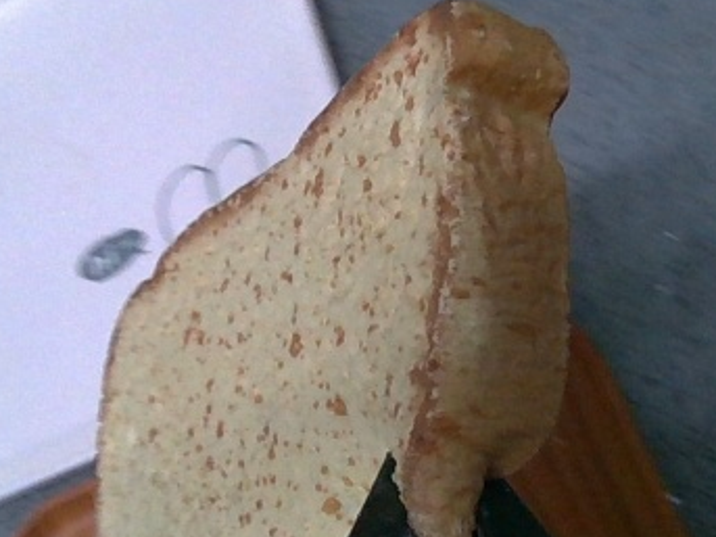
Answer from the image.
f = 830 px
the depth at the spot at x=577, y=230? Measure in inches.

It's roughly 10.1 in from the lens.

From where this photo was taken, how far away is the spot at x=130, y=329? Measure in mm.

I'd say 190 mm.

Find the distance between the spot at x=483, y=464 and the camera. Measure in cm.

It's 8.4 cm away.

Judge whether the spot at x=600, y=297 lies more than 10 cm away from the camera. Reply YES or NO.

YES

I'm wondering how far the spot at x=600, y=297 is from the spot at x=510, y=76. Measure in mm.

Roughly 163 mm.

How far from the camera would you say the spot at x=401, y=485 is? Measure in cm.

Estimated at 8.7 cm.

